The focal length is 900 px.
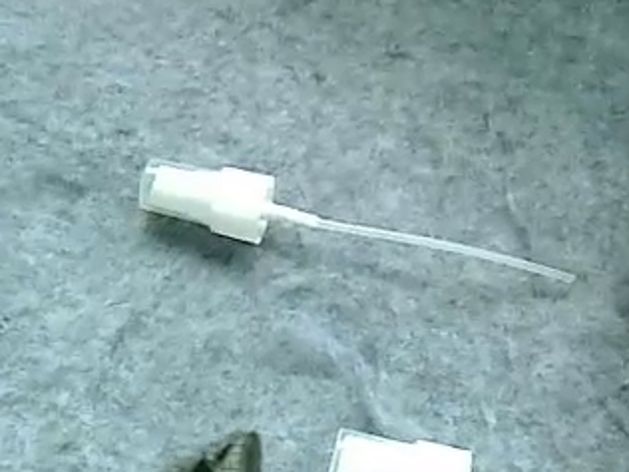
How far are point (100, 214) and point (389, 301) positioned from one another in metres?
0.102

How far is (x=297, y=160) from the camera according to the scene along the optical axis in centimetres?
32.0

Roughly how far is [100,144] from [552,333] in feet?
0.554

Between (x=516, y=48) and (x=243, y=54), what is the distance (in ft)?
0.340

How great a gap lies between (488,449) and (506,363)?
3.0 cm

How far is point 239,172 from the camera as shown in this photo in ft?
0.967

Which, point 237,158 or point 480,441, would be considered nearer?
point 480,441

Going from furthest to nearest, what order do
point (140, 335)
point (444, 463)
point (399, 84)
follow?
point (399, 84), point (140, 335), point (444, 463)

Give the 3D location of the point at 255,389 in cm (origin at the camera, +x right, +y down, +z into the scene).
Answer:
(-1.9, 5.0, 28.8)

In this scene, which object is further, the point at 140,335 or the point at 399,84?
the point at 399,84

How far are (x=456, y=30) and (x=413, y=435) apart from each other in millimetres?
156

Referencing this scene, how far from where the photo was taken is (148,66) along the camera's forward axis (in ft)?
1.077

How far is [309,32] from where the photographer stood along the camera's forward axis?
340mm

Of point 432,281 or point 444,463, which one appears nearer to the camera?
point 444,463

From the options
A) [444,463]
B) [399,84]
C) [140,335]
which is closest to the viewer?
[444,463]

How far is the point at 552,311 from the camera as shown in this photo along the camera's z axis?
0.307 meters

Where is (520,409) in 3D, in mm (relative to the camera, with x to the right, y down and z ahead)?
(68, 57, 292)

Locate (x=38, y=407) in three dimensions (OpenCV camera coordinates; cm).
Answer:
(-8.6, 5.3, 27.9)

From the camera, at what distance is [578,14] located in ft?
1.164

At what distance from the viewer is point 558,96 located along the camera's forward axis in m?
0.340

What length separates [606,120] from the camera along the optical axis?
13.30 inches

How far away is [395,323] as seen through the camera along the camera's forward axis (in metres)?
0.300

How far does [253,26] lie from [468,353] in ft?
0.473
